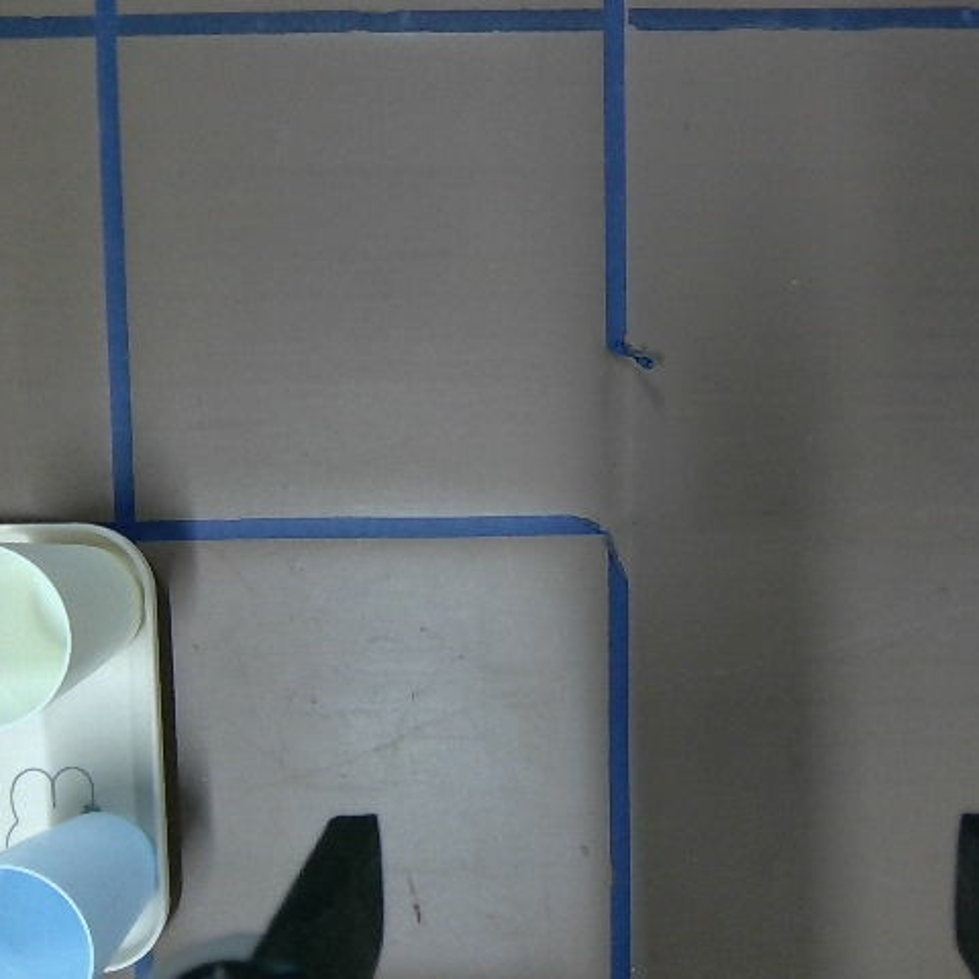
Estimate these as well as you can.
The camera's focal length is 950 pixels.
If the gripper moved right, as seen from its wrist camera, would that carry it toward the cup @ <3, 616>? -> No.
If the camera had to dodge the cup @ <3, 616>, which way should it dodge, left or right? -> Right.
